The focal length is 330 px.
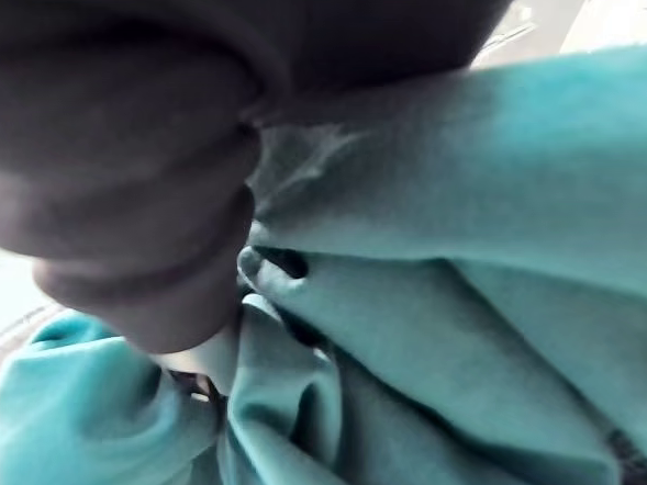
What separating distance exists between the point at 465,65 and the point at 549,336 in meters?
0.06

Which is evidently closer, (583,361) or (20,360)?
(583,361)

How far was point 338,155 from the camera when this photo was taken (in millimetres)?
73

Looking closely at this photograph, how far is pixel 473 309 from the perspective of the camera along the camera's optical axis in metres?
0.07

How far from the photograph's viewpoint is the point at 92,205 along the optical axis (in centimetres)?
4.8

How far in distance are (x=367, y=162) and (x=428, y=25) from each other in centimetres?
2.5

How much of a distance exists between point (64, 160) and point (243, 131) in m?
0.03

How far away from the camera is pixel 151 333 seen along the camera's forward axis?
6.8 centimetres

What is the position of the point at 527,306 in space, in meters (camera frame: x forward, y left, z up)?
(0.070, -0.041, -0.013)

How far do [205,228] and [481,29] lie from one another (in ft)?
0.21

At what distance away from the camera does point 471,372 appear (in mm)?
75

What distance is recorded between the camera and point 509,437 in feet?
0.25

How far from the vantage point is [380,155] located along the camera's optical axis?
0.07m

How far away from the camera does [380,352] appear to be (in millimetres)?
79

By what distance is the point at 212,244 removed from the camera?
0.06 m

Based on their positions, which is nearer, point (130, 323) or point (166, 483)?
point (130, 323)

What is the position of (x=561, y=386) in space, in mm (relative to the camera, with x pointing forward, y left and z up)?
(71, -49, -30)

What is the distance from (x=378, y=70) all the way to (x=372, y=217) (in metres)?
0.03

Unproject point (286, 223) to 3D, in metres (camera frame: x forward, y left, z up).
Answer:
(0.079, 0.009, 0.004)
